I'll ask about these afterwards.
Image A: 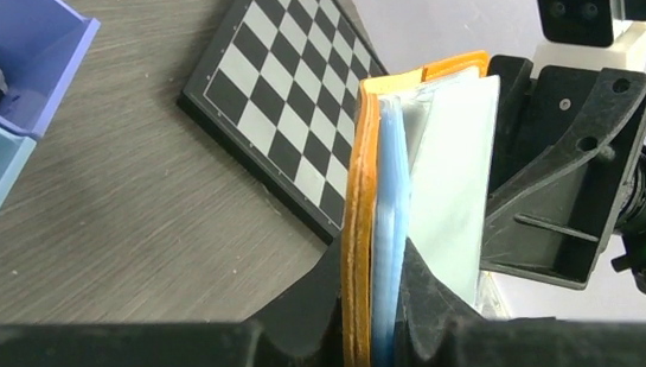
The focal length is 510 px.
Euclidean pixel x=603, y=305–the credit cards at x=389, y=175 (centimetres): 83.6
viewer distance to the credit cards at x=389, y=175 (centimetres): 10.2
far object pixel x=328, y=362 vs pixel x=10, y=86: pixel x=10, y=86
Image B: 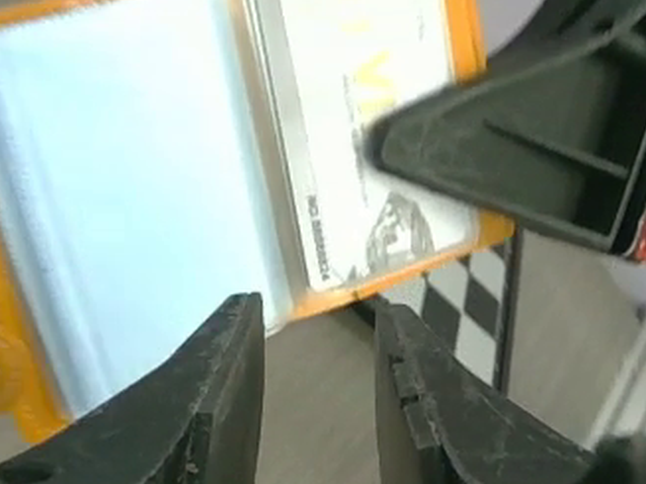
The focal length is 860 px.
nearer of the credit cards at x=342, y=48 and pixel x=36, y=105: pixel x=36, y=105
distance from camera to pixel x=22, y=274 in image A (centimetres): 27.0
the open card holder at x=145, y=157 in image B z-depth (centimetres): 20.6
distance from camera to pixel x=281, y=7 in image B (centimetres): 21.7
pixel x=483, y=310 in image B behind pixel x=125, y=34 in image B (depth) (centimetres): 37.9
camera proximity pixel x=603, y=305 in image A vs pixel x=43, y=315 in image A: pixel x=43, y=315 in image A
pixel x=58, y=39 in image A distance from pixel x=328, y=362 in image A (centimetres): 25.2
